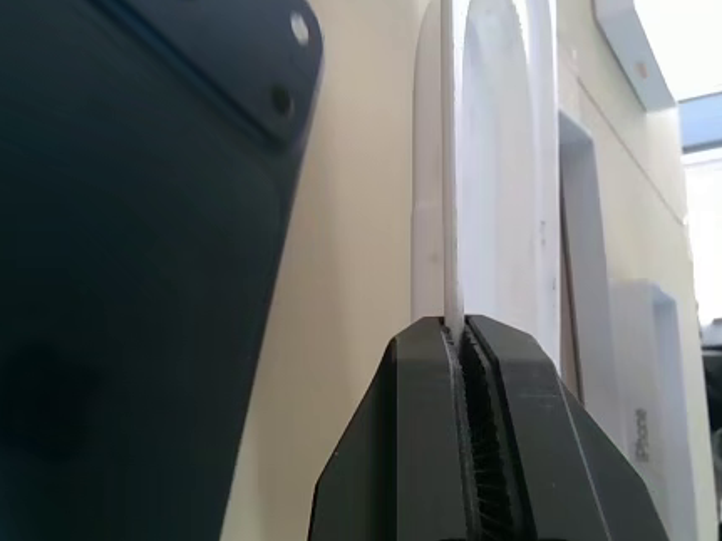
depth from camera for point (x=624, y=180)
~18.6 in
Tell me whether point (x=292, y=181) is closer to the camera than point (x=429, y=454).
No
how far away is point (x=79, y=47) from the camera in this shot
~4.4 in
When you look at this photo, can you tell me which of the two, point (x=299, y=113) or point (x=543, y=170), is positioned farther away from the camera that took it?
Point (x=543, y=170)
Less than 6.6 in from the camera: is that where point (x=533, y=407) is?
Yes
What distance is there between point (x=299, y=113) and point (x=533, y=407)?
~4.3 in
